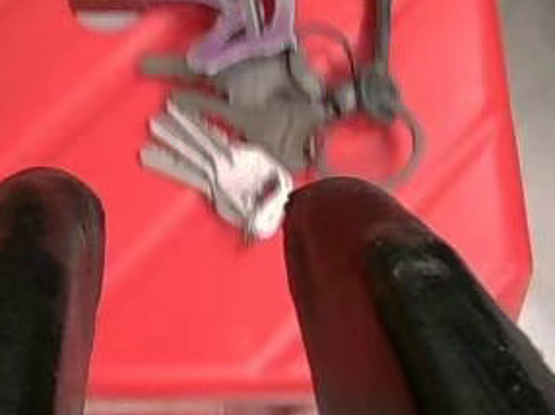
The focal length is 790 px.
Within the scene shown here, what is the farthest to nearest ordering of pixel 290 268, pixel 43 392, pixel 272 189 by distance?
pixel 272 189 → pixel 290 268 → pixel 43 392

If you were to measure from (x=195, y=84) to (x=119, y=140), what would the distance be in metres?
0.031

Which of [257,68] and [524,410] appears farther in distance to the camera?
[257,68]

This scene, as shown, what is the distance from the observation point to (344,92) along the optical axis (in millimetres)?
254

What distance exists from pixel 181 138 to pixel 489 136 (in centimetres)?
9.9

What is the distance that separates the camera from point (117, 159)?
0.242m

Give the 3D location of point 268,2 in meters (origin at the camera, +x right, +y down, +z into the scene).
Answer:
(-0.003, -0.068, 0.257)

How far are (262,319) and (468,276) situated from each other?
169 mm

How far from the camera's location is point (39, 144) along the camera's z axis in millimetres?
240

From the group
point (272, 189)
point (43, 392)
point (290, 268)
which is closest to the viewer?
point (43, 392)

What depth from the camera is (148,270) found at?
9.32 inches

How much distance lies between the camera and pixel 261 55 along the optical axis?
0.252m

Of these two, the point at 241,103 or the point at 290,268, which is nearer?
the point at 290,268

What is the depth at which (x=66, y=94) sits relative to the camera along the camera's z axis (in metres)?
0.245

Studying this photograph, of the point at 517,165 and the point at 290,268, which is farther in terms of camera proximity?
the point at 517,165

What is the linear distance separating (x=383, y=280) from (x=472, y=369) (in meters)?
0.012

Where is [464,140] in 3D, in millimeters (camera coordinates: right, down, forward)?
(59, -22, 260)

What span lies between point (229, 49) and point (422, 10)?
67mm

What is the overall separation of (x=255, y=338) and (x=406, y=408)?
6.82 inches

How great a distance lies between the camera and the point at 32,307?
0.065 m

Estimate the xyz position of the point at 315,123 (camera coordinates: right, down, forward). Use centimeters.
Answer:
(1.1, -2.7, 25.0)

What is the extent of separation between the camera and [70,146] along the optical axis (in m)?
0.241

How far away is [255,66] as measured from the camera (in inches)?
9.88
